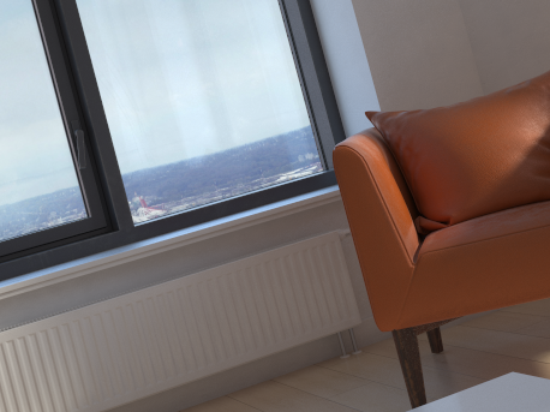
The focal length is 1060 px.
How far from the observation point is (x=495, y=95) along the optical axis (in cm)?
339

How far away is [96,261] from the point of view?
366cm

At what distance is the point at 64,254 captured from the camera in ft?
12.8

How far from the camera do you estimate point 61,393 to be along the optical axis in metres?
3.59

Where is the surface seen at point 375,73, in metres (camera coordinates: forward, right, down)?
(4.01, 0.38, -0.50)

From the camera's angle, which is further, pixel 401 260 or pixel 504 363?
pixel 504 363

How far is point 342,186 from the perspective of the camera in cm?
300

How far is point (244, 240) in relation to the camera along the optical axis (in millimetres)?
3961

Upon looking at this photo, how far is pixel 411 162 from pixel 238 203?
3.16 feet

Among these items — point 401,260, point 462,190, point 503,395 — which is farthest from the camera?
point 462,190

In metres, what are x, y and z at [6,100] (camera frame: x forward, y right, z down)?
(3.95, -1.02, -0.40)

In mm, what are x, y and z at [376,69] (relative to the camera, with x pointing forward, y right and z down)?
(4015, 380, -515)

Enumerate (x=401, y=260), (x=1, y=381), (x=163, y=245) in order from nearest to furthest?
1. (x=401, y=260)
2. (x=1, y=381)
3. (x=163, y=245)

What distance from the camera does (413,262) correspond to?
3009 mm

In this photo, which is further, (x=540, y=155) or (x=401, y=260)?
(x=540, y=155)

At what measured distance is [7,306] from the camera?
3.63m

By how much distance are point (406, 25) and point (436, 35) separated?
13 cm

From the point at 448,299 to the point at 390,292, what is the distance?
16cm

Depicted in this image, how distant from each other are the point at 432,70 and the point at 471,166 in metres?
0.96

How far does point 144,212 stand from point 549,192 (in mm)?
1626

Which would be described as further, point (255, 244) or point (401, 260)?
point (255, 244)

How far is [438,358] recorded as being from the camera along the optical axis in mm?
3668

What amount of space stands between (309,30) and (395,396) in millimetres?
1616
